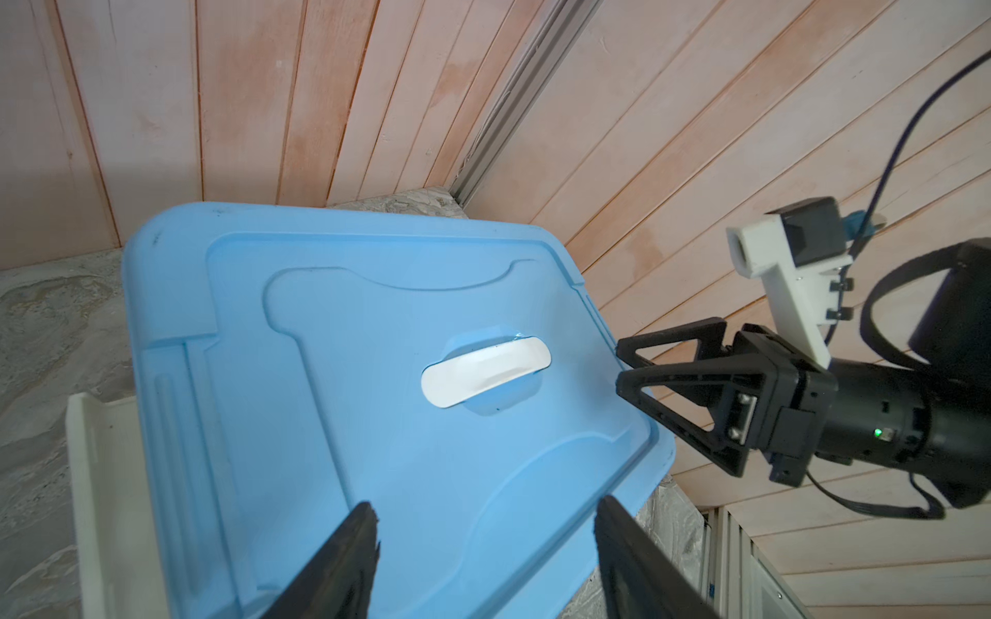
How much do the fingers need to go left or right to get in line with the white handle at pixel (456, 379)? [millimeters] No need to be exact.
Left: 15 mm
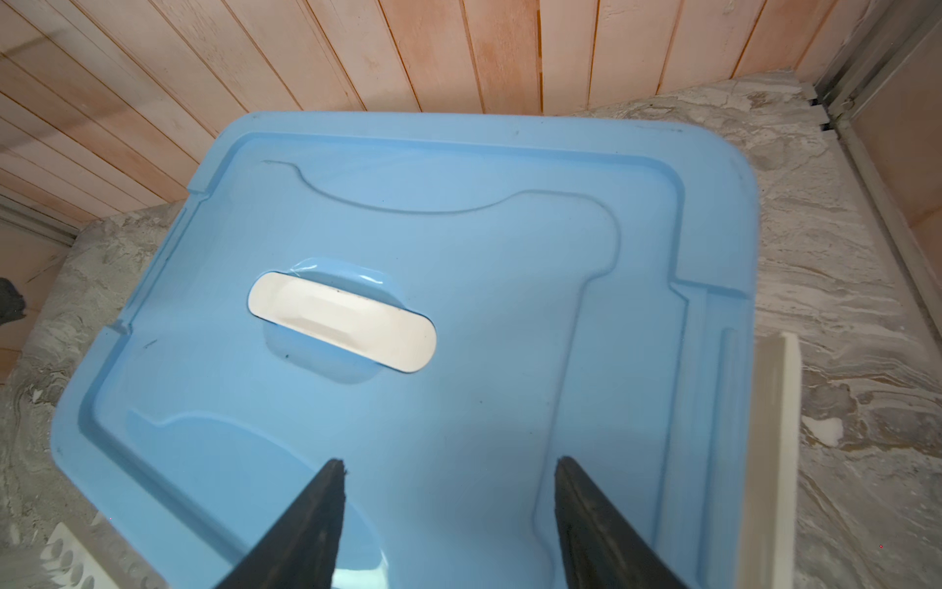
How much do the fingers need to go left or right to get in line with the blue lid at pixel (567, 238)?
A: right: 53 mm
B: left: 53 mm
A
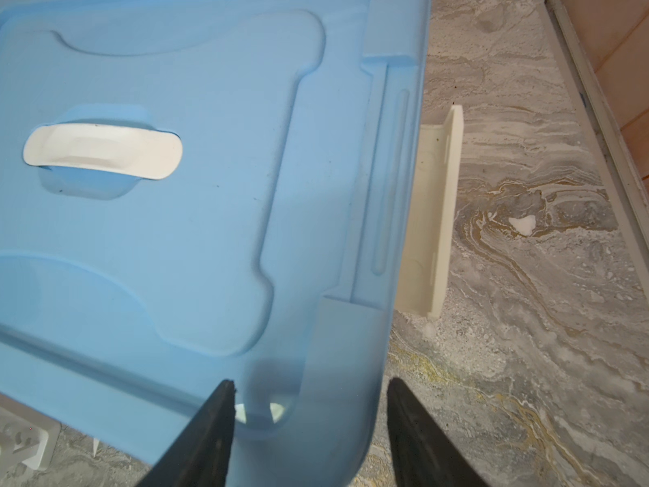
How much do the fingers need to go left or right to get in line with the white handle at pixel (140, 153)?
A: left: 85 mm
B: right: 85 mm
A
